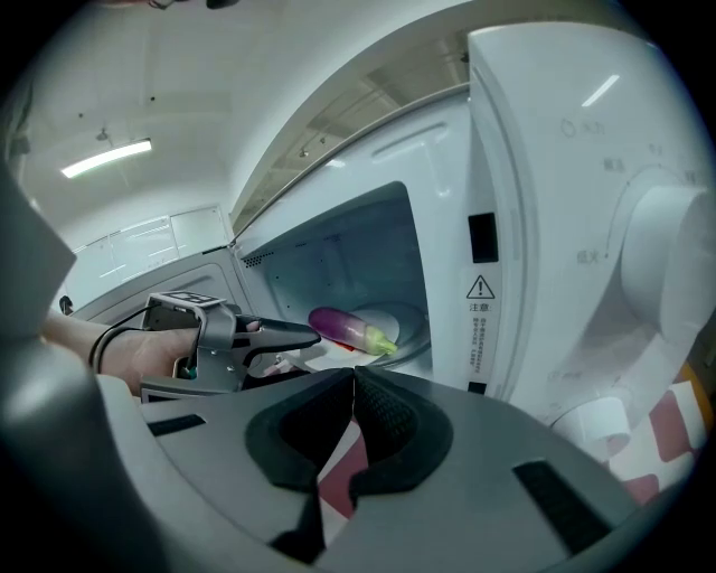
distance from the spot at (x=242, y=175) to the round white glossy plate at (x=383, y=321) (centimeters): 281.7
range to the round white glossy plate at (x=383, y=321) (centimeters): 29.9
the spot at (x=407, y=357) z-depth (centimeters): 20.2
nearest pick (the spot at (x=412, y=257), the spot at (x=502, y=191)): spot at (x=502, y=191)
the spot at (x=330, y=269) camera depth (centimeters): 43.9
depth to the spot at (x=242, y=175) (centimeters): 187.8
